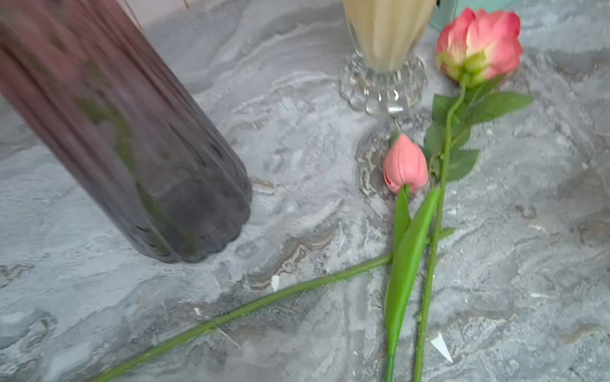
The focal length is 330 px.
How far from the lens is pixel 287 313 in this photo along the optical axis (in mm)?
249

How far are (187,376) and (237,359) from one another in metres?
0.036

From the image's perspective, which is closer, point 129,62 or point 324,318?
point 129,62

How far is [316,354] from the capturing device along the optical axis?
0.231m

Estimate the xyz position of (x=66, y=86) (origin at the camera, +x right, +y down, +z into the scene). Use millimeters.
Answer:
(-103, -42, 162)

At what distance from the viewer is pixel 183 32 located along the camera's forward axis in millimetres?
442

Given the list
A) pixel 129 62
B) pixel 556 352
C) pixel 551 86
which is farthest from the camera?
pixel 551 86

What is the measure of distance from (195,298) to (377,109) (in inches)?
9.04

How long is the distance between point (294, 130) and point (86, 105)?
0.191 m

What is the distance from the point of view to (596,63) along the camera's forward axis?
0.326 m

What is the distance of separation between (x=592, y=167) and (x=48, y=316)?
46.8 centimetres

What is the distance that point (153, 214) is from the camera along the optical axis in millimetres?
226

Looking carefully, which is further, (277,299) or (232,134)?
(232,134)

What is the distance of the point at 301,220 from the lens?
28.5cm

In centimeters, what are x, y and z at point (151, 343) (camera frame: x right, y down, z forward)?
(-11.2, 10.7, 25.5)

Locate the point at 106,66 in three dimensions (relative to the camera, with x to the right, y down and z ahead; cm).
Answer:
(-8.8, -5.2, 16.5)

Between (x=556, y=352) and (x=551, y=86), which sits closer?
(x=556, y=352)

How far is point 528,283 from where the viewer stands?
229mm

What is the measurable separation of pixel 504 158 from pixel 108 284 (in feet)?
1.161

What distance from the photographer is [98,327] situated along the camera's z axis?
0.878 ft

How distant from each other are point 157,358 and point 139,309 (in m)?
0.040

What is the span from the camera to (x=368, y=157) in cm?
30.8

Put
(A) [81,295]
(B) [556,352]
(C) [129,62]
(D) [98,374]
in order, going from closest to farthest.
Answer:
(C) [129,62], (B) [556,352], (D) [98,374], (A) [81,295]
